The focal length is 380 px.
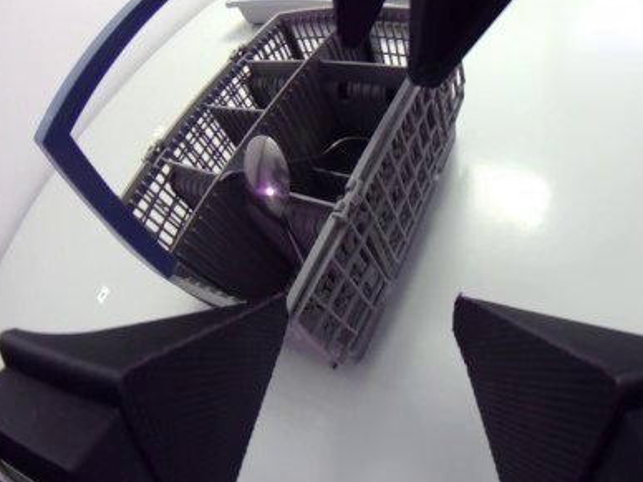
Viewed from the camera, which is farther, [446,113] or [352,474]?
[446,113]

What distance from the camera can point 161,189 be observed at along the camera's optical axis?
23.9 centimetres

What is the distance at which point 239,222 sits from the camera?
0.220m

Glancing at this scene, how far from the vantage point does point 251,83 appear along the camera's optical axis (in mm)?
270

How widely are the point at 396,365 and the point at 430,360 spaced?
0.022 meters

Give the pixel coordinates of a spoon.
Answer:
(262,174)

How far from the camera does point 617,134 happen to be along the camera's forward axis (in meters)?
0.242

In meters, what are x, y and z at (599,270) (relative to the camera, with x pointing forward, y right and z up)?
(0.205, 0.187, -0.024)

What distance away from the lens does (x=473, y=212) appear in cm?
26.1

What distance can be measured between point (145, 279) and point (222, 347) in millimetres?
313

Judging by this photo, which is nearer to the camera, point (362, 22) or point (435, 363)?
point (362, 22)

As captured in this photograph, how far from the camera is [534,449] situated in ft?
0.178

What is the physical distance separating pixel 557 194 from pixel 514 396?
9.26 inches

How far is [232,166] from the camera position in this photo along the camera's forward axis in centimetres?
20.8

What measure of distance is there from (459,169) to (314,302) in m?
0.187

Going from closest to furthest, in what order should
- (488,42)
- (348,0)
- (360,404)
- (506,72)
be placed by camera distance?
1. (348,0)
2. (360,404)
3. (506,72)
4. (488,42)

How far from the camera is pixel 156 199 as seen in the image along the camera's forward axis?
0.235m

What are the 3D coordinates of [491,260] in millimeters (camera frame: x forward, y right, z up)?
(239, 116, -15)
